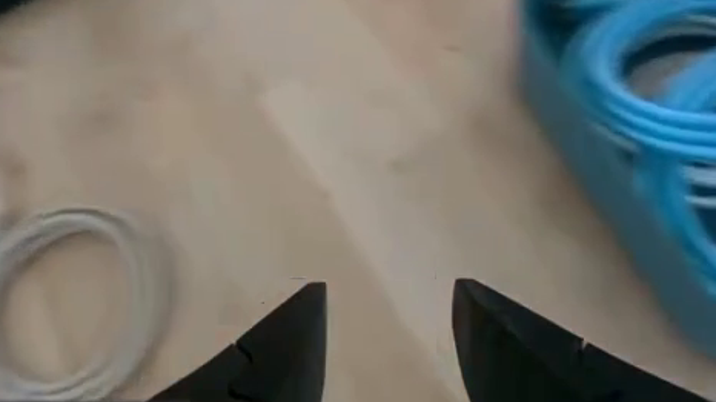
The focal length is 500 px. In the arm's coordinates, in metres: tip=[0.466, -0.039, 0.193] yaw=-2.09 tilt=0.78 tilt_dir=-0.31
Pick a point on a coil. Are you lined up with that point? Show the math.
Coil: pixel (63, 296)
Where the gripper would land if lowered vertically: (427, 375)
Gap right in the picture ≈ -0.234 m
Gap up in the picture ≈ 0.051 m
Picture right, in the arm's axes = (cos(yaw), sin(yaw)) = (cos(-2.09), sin(-2.09)) = (-0.496, -0.868)
Picture up, in the arm's axes = (-sin(yaw), cos(yaw)) = (0.868, -0.496)
Move = gap right × picture right + gap up × picture up = -0.234 × (-0.496, -0.868) + 0.051 × (0.868, -0.496) = (0.160, 0.178) m
Target = tip + move = (0.466, -0.039) + (0.160, 0.178) = (0.626, 0.139) m
Distance to move = √(0.160² + 0.178²) = 0.239 m
Lined up (within 0.02 m)? 0.239 ≥ 0.02, so no
